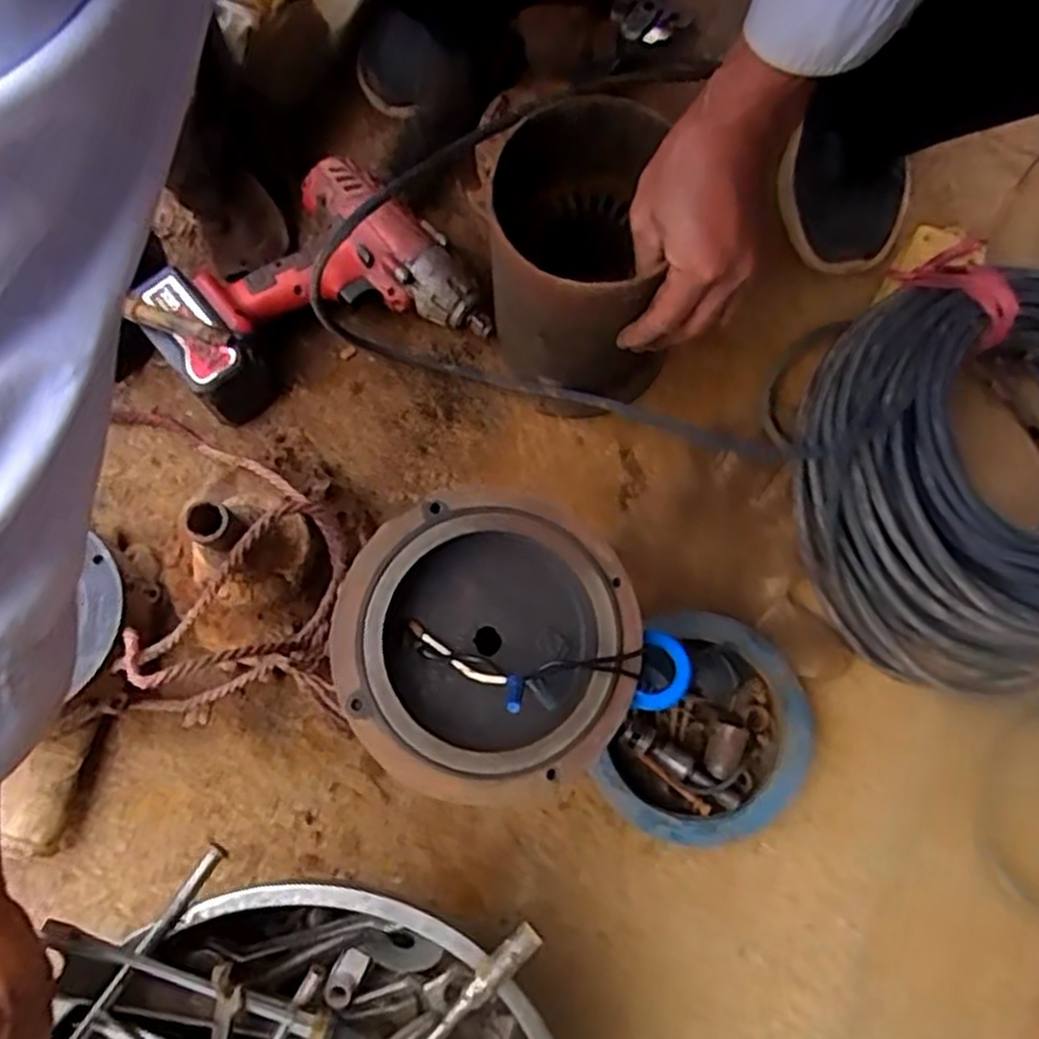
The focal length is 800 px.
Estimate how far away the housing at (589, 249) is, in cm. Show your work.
Edge pixels: (583, 95), (575, 391)
Physical span ≈ 21.0 cm
Span in pixels = sqrt((583 - 575)^2 + (391 - 95)^2) = 296 px
Distance from the camera = focal length * physical span / span in pixels = 800 * 21.0 / 296 = 56.8 cm
